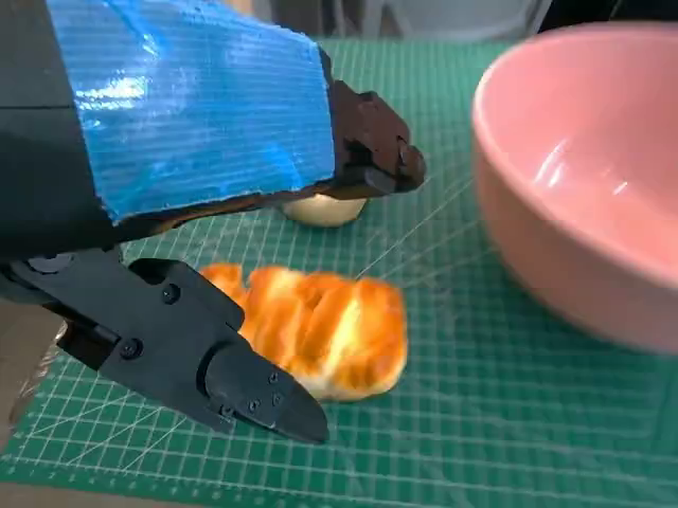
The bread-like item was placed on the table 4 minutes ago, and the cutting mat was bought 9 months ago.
Please compare the spot at pixel (507, 436) and the bun seen at (323, 207) and say which is nearer to the camera. Tell me briefly. The spot at pixel (507, 436), I think.
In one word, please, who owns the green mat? Unknown
What is the depth value of the spot at pixel (636, 87)? Tell me briefly. Around 24.9 cm.
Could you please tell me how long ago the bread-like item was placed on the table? The bread-like item was placed on the table 4 minutes ago.
Find the distance between the spot at pixel (666, 386) and the bun seen at (323, 207). Tell me briefly. Roughly 20.0 cm in a straight line.
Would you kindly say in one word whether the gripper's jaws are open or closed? Open
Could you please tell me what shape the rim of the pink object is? The rim of the pink object is round.
